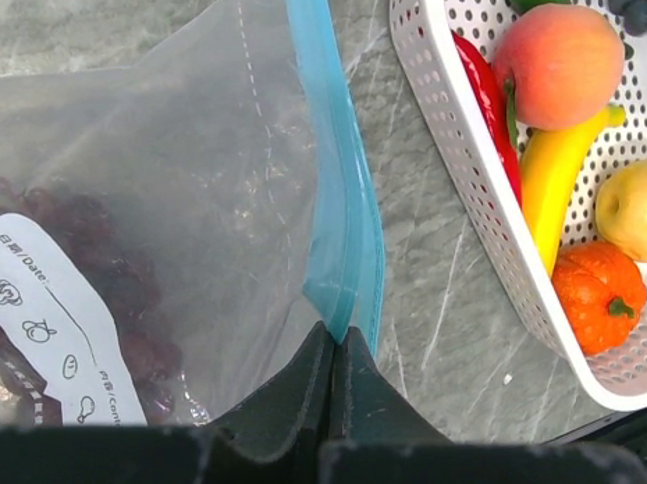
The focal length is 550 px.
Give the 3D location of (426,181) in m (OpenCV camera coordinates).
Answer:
(0.068, -0.040, 0.358)

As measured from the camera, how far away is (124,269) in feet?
0.978

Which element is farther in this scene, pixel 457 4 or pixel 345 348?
pixel 457 4

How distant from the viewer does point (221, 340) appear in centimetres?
32.6

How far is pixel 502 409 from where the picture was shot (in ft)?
1.373

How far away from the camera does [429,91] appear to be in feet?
1.007

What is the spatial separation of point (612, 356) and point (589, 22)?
23.7 cm

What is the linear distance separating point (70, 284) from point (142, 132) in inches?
3.41

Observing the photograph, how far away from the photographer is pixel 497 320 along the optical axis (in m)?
0.400

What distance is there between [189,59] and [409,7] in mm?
118

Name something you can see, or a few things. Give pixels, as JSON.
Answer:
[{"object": "blue strip", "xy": [334, 150]}]

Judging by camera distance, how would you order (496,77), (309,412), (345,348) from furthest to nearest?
(496,77)
(345,348)
(309,412)

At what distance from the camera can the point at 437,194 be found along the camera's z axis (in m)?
0.363

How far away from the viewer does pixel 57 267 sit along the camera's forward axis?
0.256m

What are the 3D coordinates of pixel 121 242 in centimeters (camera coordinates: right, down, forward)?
(-10.6, 0.1, 29.6)

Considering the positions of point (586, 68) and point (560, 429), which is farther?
point (560, 429)

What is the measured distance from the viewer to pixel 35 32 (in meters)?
0.269

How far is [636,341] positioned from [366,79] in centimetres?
27.8
